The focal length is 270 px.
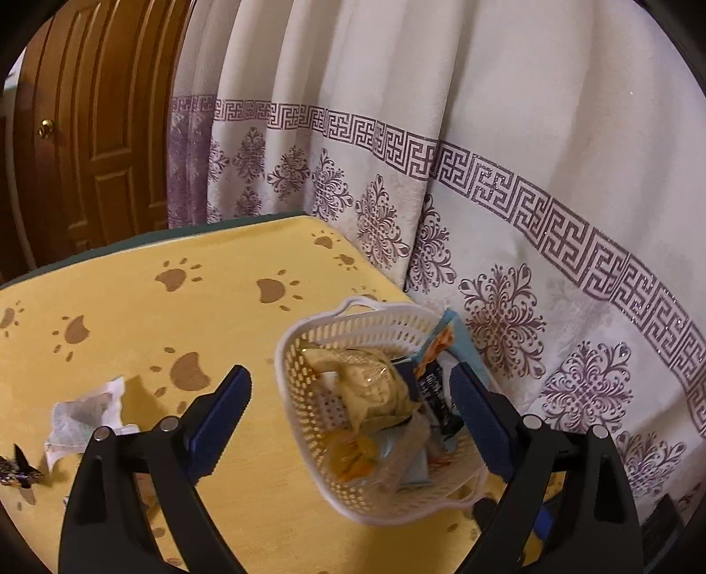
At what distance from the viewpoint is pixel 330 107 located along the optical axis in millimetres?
384

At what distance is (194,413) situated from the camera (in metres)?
0.072

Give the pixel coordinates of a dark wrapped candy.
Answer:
(15, 471)

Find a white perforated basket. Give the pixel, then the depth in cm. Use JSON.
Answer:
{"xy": [309, 352], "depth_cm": 20.0}

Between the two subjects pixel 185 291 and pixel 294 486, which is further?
pixel 185 291

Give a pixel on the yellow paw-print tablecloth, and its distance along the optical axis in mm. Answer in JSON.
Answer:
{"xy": [176, 300], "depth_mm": 269}

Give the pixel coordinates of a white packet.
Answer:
(84, 414)

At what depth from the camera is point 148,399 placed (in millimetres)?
179

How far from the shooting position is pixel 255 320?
285 mm

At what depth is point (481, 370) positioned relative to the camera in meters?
0.205

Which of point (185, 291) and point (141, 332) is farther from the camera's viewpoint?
point (185, 291)

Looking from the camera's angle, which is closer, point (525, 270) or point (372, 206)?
point (525, 270)

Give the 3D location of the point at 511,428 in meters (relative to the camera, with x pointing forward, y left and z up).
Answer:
(0.067, -0.050, -0.043)

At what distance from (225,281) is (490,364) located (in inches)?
13.37

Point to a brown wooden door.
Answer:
(89,132)

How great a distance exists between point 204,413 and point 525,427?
0.103 meters

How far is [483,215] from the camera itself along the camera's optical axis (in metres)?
0.261

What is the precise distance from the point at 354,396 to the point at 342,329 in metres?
0.076

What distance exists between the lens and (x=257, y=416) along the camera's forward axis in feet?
0.677

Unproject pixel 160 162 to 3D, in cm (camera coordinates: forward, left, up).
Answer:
(80.0, 76.3, 51.9)

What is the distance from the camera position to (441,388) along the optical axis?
0.203 m

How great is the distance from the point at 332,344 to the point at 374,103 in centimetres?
33.3
